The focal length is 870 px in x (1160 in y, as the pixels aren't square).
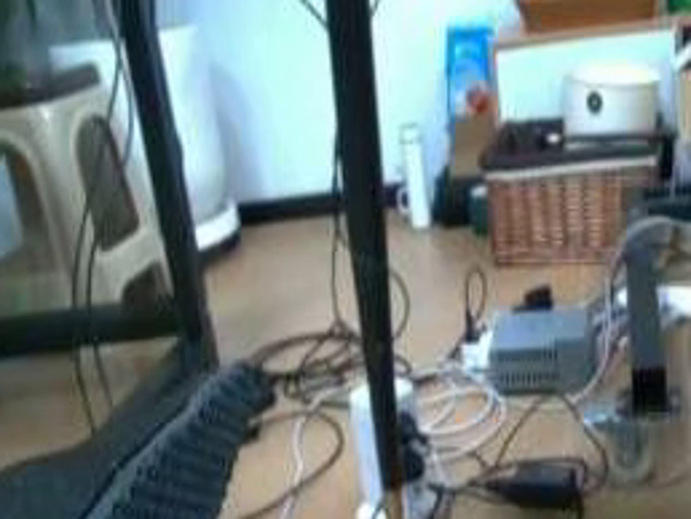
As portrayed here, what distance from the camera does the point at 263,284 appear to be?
230.9 cm

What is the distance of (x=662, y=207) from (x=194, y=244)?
2.989ft

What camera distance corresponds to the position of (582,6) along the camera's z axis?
2.18 metres

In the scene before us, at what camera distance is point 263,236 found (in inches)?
105.26

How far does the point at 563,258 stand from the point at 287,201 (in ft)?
3.58

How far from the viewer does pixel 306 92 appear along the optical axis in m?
2.72

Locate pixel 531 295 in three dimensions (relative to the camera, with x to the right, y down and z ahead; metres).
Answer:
(0.357, 0.050, 1.632)

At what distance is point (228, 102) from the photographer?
280.1 centimetres

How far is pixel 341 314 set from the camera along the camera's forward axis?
1977mm

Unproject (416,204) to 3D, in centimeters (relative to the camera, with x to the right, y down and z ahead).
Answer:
(20.4, -11.2, 243.2)

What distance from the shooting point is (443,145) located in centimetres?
261.4

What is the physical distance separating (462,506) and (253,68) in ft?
5.67

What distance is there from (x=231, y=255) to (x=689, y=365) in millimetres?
1483

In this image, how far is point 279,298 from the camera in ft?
7.13

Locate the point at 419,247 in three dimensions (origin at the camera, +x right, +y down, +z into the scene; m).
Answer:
(0.199, -0.023, 2.293)

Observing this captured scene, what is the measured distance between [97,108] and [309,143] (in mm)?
693

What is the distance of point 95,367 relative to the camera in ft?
6.47
